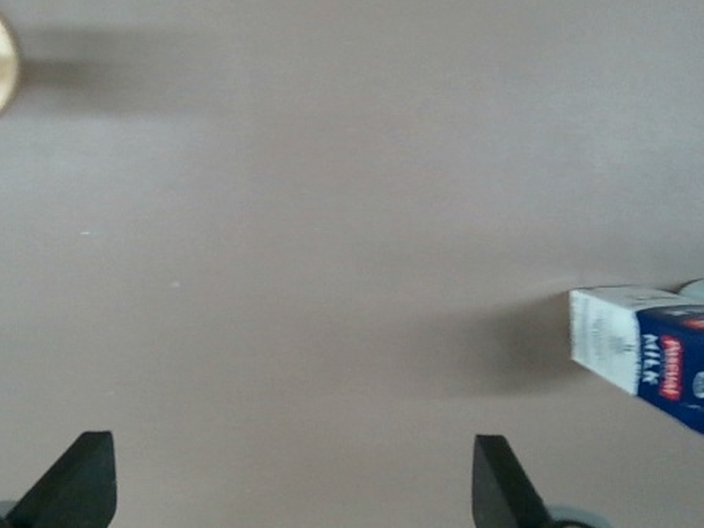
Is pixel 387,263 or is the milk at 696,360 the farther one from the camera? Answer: pixel 387,263
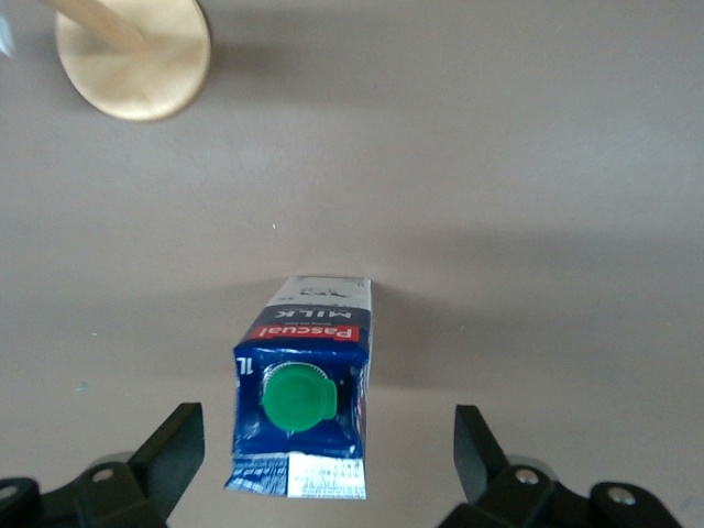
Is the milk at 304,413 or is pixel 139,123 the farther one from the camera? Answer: pixel 139,123
